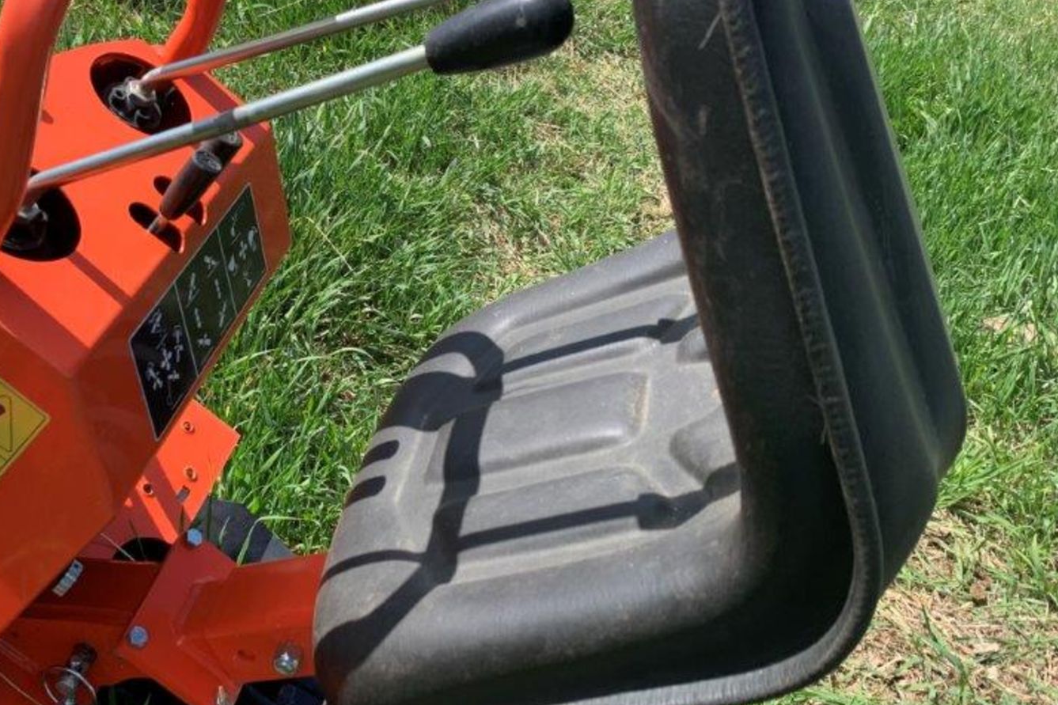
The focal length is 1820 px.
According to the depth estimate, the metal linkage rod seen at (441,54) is 1009 mm from the camera.
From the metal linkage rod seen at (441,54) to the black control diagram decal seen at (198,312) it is 288 mm.
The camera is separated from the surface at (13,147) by 1030 mm.
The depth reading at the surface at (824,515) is 941 mm.
